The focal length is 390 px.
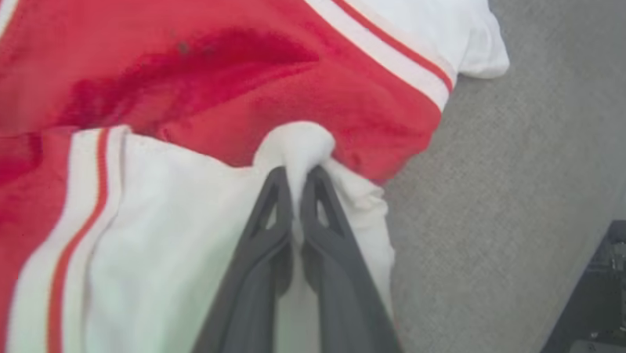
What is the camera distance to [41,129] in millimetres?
131

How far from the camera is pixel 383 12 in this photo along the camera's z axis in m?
0.171

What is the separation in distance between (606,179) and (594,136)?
2.2 centimetres

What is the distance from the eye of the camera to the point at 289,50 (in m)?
0.162

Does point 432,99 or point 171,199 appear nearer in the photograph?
point 171,199

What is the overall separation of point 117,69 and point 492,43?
0.166 metres

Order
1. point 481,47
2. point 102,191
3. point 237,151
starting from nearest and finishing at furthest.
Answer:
point 102,191, point 237,151, point 481,47

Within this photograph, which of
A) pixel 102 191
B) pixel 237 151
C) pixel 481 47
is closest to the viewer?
pixel 102 191

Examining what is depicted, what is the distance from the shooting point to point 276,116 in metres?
0.150

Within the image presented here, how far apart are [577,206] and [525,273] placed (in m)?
0.045

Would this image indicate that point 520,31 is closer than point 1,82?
No

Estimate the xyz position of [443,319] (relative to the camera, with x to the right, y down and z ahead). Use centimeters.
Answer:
(5.4, 5.9, 16.1)

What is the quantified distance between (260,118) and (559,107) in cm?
15.2

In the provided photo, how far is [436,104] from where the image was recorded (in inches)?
6.37

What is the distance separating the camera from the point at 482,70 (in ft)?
0.590

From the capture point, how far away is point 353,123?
158 millimetres

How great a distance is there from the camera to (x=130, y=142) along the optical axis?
0.128 metres

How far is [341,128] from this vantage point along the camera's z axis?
0.514 ft

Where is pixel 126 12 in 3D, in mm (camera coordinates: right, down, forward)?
(-76, -66, 149)

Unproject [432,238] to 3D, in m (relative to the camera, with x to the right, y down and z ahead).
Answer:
(0.051, 0.027, 0.166)

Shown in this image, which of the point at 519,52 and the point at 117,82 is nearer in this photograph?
the point at 117,82

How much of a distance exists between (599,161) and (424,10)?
0.386 feet

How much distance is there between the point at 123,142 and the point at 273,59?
7.0 cm
